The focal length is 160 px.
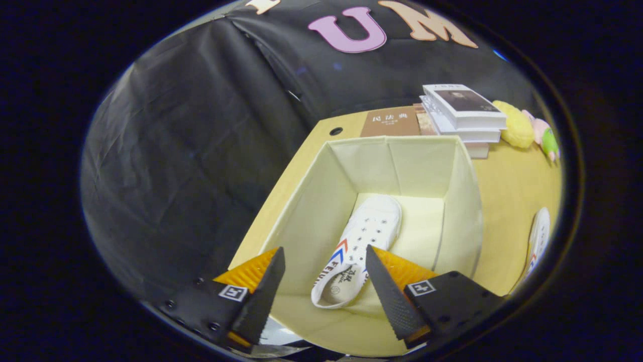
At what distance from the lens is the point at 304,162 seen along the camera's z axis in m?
0.609

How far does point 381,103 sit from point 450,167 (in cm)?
70.1

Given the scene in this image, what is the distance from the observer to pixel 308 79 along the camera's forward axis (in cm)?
68.5

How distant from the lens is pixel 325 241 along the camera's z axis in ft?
0.873

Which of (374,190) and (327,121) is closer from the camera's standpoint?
(374,190)

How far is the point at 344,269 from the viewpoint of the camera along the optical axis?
0.219m

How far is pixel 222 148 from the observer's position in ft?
1.909

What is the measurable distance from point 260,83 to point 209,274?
1074 mm

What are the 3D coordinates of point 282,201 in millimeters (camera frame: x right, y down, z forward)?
(-140, 54, 523)

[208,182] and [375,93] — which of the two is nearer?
[208,182]

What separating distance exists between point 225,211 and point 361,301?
646mm

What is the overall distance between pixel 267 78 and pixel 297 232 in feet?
2.791

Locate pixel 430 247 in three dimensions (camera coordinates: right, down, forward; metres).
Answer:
(0.180, 0.117, 0.221)

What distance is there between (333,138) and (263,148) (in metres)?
0.346

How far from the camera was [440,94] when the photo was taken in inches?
12.14

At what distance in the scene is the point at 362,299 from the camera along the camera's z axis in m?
0.201

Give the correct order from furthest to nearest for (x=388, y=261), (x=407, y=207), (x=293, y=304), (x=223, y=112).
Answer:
(x=223, y=112), (x=407, y=207), (x=293, y=304), (x=388, y=261)

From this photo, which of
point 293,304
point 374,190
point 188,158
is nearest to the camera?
point 293,304

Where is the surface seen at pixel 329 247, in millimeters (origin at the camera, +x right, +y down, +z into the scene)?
(7, 123, 276)

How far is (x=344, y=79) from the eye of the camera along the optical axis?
0.645m

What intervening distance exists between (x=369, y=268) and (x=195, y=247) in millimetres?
706

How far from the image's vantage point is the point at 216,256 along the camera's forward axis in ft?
1.815

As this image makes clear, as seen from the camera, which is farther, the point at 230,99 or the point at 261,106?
the point at 261,106
